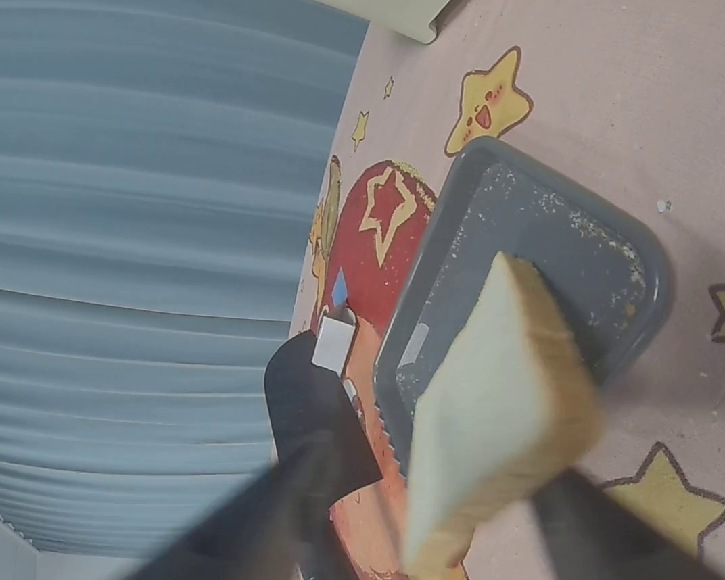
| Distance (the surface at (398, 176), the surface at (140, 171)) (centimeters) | 86.2 |
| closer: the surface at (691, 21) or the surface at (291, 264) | surface at (691, 21) |
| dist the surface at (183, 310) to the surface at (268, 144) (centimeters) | 57.1 |
